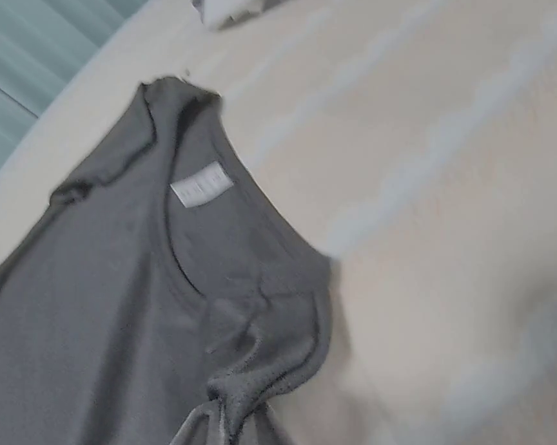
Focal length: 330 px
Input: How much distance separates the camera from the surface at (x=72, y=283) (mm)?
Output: 215 mm.
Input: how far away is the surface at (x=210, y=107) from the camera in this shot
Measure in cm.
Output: 23.4 cm.
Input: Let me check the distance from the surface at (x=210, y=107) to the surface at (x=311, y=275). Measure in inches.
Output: 6.4 in.
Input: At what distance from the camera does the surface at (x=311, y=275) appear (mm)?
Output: 123 mm.
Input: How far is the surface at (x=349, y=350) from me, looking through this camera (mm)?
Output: 108 mm.
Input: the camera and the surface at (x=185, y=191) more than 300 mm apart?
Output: No.
